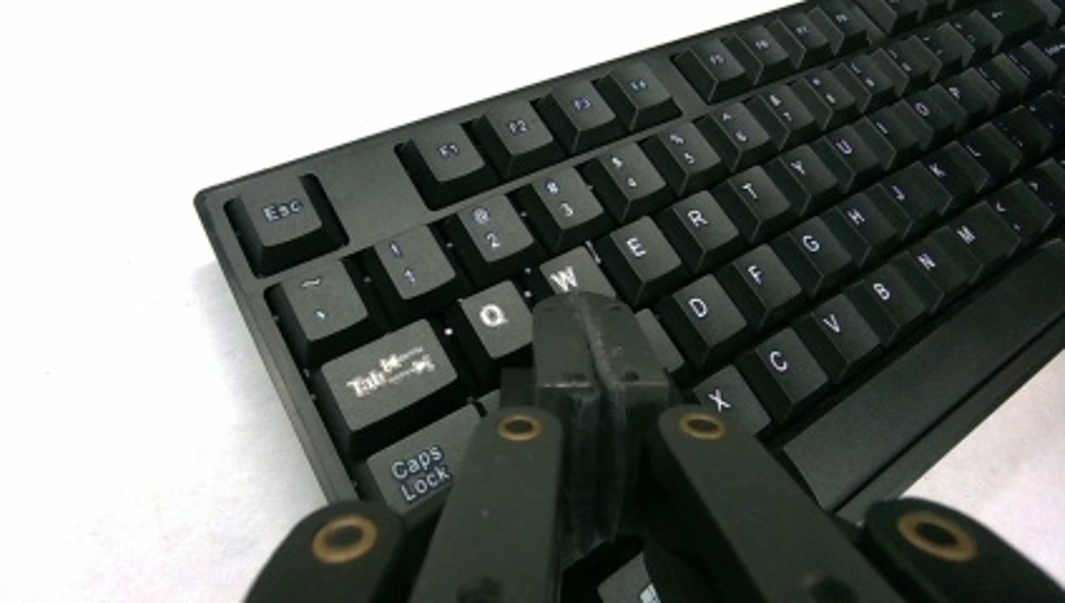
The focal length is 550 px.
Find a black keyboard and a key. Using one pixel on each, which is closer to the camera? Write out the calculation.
Black keyboard: at (784, 179), depth ≈ 14.4 cm
Key: at (385, 388), depth ≈ 10.0 cm
Comparison: 10.0 < 14.4
Closer to the camera: key
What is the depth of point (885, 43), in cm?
18.2
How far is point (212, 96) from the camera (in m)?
0.146
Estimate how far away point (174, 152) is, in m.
0.137
